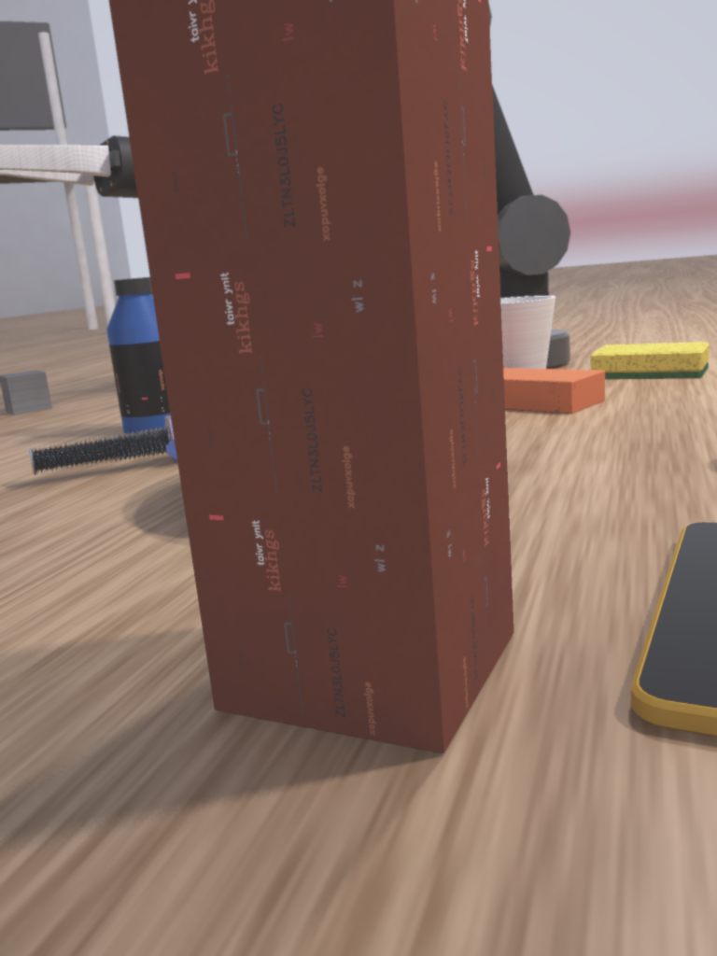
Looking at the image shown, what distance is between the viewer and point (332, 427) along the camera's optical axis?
194mm

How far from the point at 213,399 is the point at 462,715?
109 mm

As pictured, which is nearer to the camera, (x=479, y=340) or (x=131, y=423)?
(x=479, y=340)

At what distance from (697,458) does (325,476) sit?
1.078ft

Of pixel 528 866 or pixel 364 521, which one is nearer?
pixel 528 866

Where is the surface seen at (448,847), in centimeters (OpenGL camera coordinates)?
(2.0, -8.0, -17.5)

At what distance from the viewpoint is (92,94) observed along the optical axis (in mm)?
5286

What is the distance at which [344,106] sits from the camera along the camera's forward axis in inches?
6.77

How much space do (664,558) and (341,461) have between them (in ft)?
0.594

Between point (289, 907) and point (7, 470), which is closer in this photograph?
point (289, 907)

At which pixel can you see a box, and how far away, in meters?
[553,389], 0.614 meters

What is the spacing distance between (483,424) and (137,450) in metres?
0.376

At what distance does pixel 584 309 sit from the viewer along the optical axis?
61.34 inches

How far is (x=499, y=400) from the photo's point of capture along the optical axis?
0.797 feet

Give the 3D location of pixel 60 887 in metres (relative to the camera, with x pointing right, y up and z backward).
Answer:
(-0.064, -0.088, -0.173)

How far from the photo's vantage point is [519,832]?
6.98 inches

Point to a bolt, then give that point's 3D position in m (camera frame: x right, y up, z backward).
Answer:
(104, 449), at (-0.173, 0.019, -0.545)

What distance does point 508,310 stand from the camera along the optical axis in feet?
2.289

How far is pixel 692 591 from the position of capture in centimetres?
27.0
